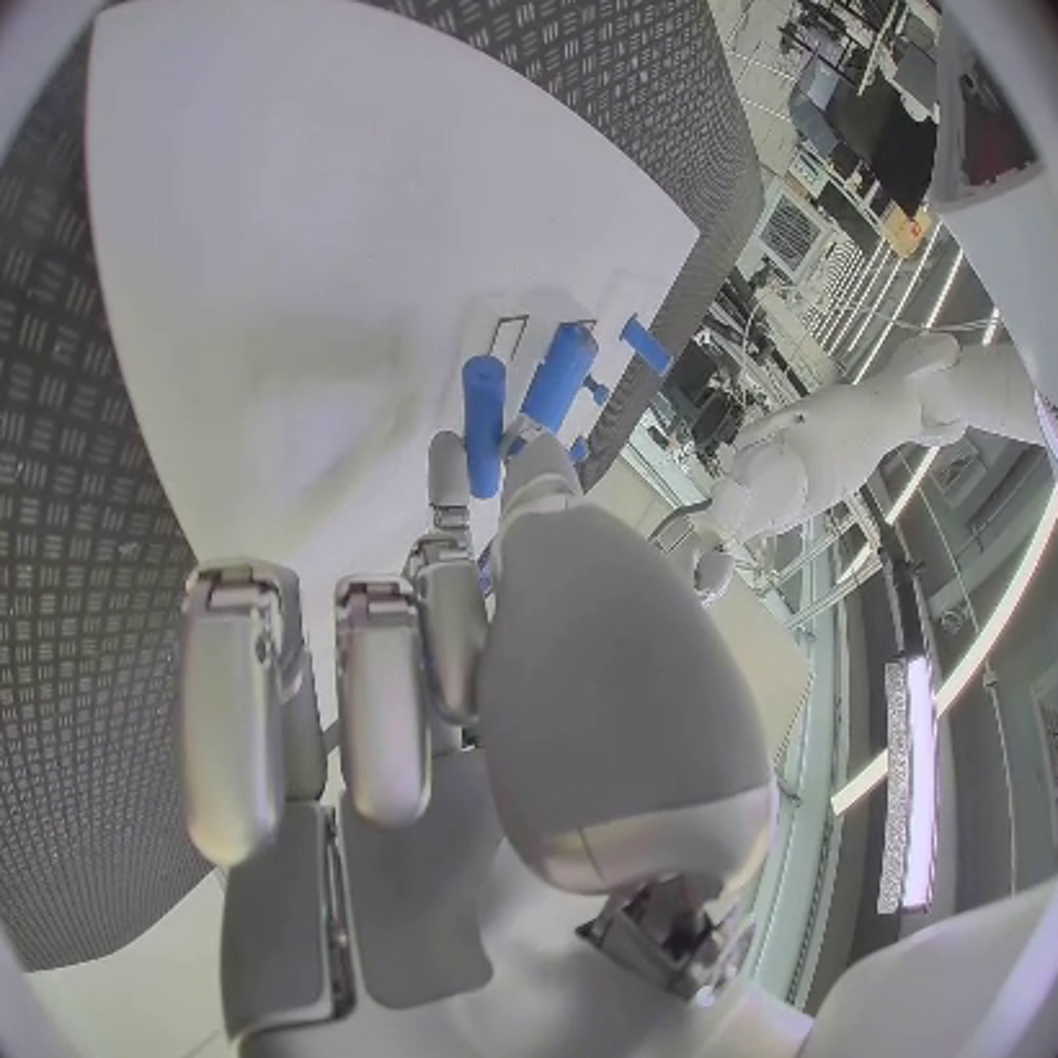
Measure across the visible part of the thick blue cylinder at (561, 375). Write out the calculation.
Actual size ~ 2.2 cm
Edge pixels: (540, 365), (582, 385)
Apparent size = sqrt((582 - 540)**2 + (385 - 365)**2) = 47 px
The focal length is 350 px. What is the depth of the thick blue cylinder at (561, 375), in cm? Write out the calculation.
Depth = focal length * actual size / apparent size = 350 * 2.2 / 47 = 16.4 cm
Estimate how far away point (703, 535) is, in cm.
37.0
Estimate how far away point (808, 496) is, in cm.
31.4
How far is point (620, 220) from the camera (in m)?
0.153
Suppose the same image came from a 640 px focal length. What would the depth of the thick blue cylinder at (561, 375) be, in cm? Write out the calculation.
Depth = focal length * actual size / apparent size = 640 * 2.2 / 47 = 30.0 cm
